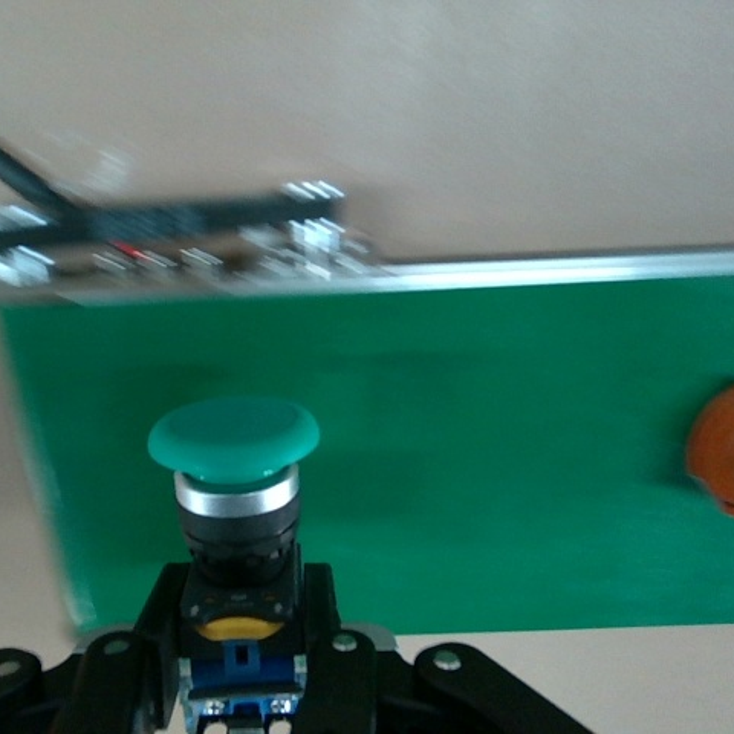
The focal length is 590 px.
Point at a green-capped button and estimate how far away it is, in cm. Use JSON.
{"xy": [220, 439], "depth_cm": 13.1}
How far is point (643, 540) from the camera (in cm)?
22.1
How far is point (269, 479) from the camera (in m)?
0.129
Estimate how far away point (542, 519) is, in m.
0.219
